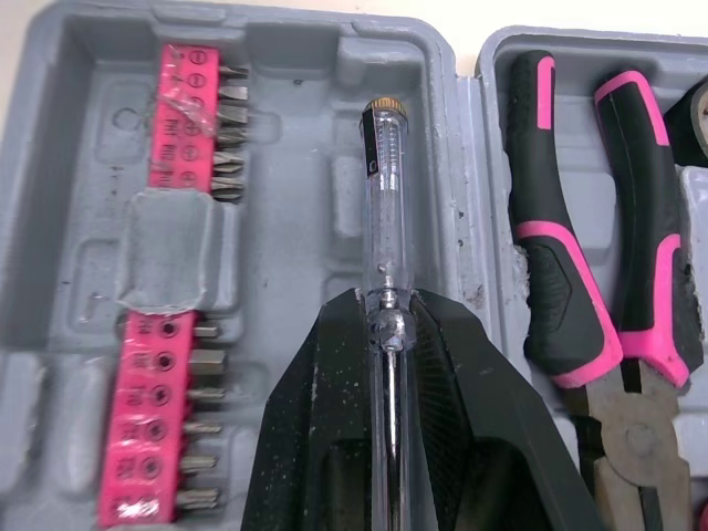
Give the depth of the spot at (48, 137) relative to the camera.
11.2 cm.

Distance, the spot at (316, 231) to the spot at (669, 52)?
12.6 cm.

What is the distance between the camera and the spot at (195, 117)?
11.6 cm.

